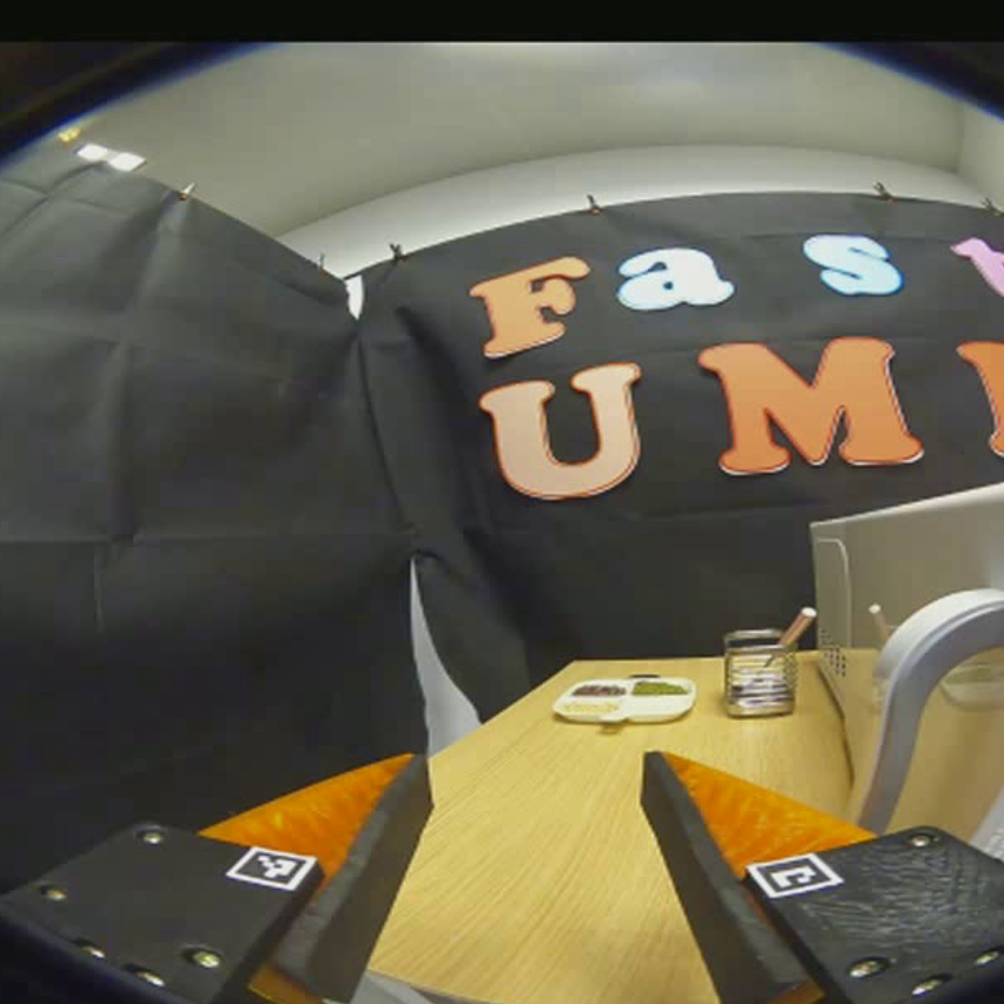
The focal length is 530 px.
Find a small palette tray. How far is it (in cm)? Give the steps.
Pixel: (605, 701)
Opposite edges: (554, 702), (694, 697)
Size in the image = √((694 − 554)² + (702 − 697)²) = 140 px
Real size ≈ 17.3 cm
Depth = focal length × real size / size in the image = 530 × 17.3 / 140 = 65.5 cm
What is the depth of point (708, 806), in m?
0.106
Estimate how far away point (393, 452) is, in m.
1.190
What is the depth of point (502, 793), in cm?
40.2
